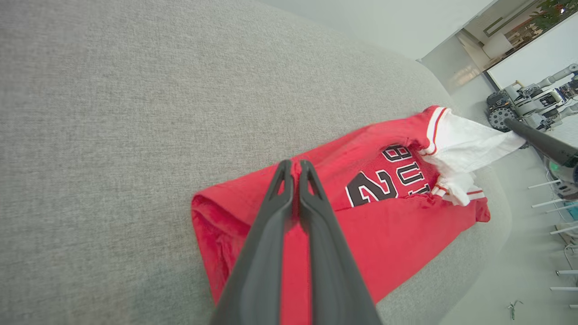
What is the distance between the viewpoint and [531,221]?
1627 mm

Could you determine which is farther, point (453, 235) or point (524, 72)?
point (524, 72)

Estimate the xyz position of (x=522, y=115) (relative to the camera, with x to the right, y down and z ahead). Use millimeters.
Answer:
(2226, -383, 1990)

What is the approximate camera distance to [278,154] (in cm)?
20.2

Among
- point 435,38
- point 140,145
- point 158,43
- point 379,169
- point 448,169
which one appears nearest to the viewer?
point 140,145

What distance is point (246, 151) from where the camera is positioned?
0.187 metres

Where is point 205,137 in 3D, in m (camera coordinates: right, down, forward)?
(-0.066, -0.014, 0.175)

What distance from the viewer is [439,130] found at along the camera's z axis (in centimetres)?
32.6

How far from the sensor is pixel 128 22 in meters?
0.187

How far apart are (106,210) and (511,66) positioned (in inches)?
171.57

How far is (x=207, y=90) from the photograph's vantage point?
0.194m

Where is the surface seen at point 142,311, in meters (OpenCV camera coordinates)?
(-0.082, 0.087, 0.119)

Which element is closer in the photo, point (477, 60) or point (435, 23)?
point (435, 23)

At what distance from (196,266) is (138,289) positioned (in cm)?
3.2

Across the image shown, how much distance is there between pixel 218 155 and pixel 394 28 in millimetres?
931

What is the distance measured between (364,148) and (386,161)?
63mm

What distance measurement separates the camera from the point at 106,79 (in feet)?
0.513

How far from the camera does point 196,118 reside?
17.8cm

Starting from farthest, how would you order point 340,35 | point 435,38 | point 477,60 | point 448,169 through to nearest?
point 477,60
point 435,38
point 340,35
point 448,169

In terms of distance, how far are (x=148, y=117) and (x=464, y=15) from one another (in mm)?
1194

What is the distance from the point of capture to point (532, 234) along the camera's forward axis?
153.7 centimetres

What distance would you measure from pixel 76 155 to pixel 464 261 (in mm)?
453

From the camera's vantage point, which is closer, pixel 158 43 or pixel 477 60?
pixel 158 43
